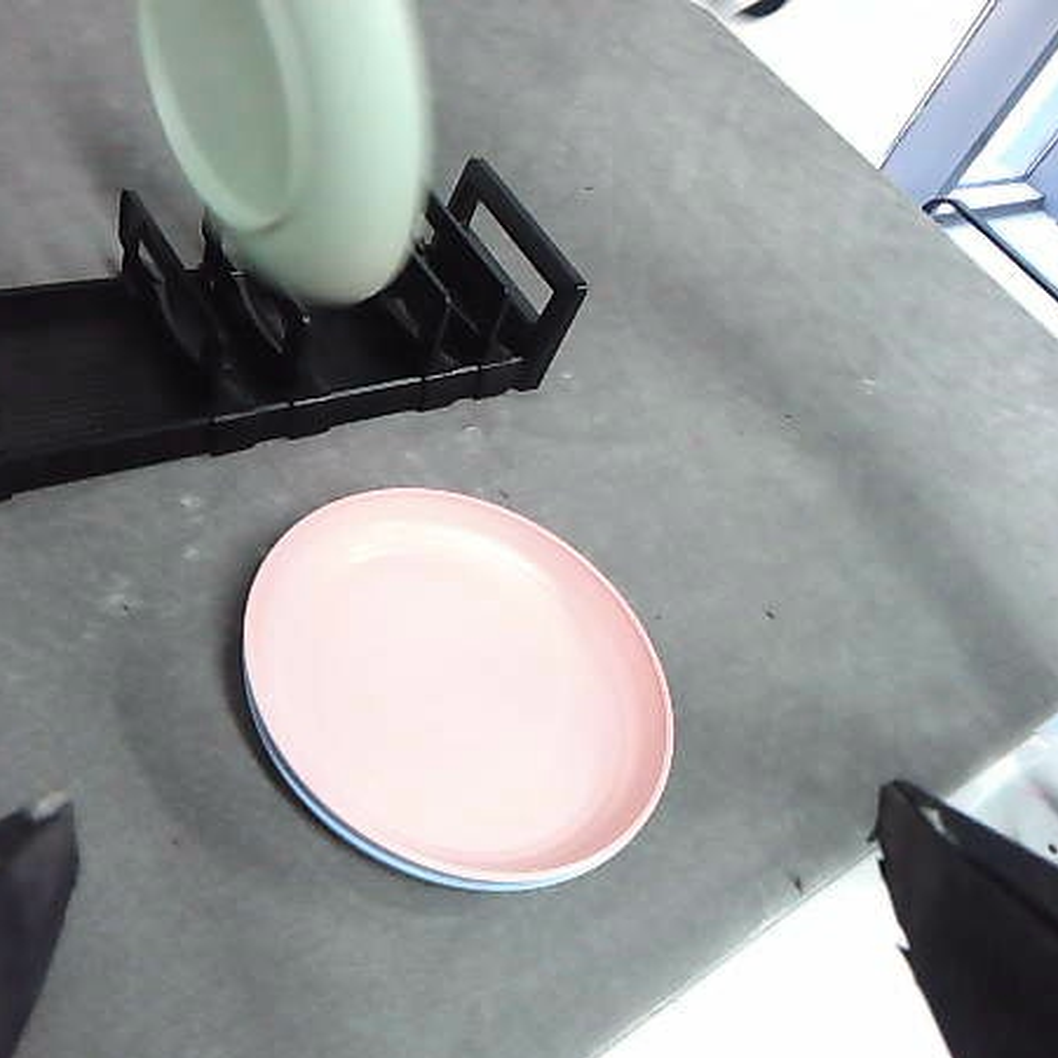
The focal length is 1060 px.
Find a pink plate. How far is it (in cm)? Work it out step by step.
Location: (458, 686)
Edges: (266, 559), (649, 814)
Apparent size = √((649 − 266)² + (814 − 559)²) = 460 px
Actual size ≈ 20.1 cm
Distance from the camera = focal length × actual size ÷ apparent size = 1060 × 20.1 ÷ 460 = 46.3 cm
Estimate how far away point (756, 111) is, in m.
1.030
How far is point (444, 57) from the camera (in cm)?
88.0
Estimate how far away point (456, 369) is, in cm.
60.9
